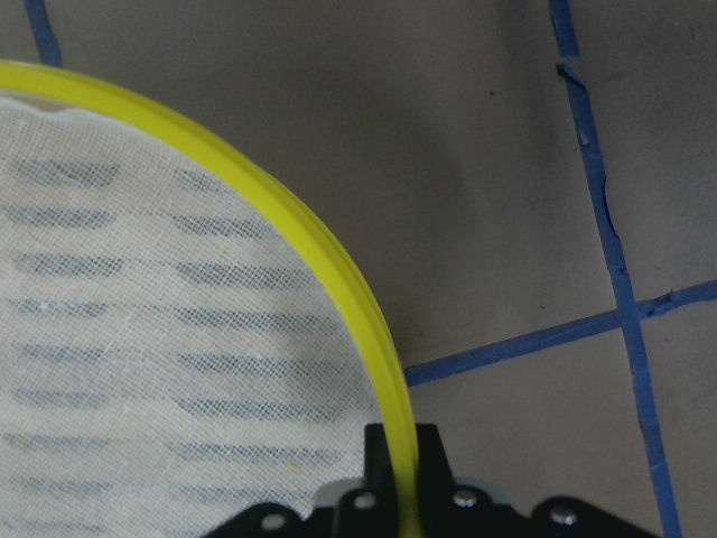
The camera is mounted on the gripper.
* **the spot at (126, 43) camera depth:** 0.241 m
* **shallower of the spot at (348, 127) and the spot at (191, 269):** The spot at (191, 269)
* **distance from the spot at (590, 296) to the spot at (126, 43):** 0.257 m
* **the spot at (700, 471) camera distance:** 0.279 m
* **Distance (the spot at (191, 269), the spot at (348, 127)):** 0.126 m
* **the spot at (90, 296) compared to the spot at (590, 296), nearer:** The spot at (90, 296)
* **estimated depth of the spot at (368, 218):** 0.256 m
